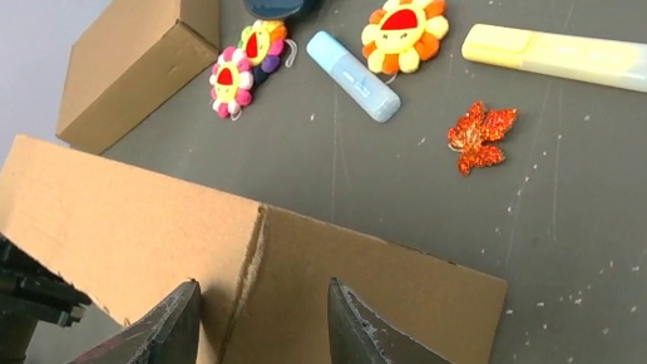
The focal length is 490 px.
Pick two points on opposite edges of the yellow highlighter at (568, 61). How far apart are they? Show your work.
Actual size ≈ 2.3 cm
Opposite edges: (567, 77), (572, 36)
Size in pixels = sqrt((572 - 567)^2 + (77 - 36)^2) = 41 px
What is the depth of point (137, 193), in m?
0.191
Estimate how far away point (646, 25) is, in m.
0.261
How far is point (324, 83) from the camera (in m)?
0.421
